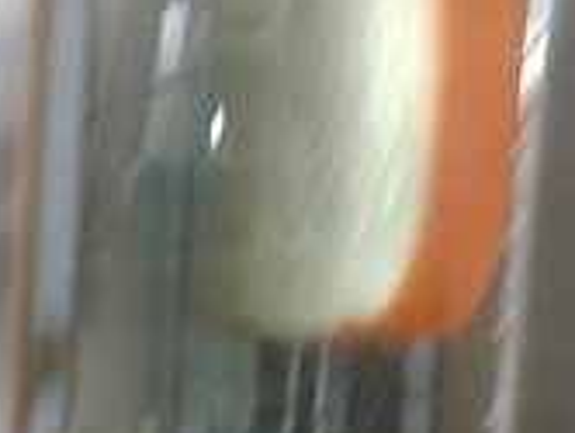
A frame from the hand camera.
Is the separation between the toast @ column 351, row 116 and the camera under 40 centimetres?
Yes.
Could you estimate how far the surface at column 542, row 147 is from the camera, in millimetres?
219 millimetres.
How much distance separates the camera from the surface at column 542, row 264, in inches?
9 inches.
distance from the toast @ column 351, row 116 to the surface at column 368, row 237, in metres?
0.03 metres.
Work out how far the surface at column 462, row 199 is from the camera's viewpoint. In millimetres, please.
217 millimetres.
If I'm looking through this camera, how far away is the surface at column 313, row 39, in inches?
10 inches.
